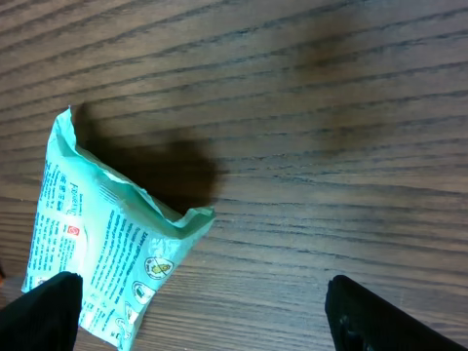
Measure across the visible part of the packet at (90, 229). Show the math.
True span ≈ 6.6 cm
Edges: (40, 196), (166, 279)
Span in pixels = √((166 − 40)² + (279 − 196)²) = 151 px
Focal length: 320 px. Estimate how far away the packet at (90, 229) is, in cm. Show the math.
Distance from the camera = focal length × true span / span in pixels = 320 × 6.6 / 151 = 14.0 cm
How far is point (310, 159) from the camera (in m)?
0.124
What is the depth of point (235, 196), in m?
0.140
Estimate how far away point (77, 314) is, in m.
0.093
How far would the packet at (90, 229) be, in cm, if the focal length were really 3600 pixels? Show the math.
Distance from the camera = focal length × true span / span in pixels = 3600 × 6.6 / 151 = 157.4 cm
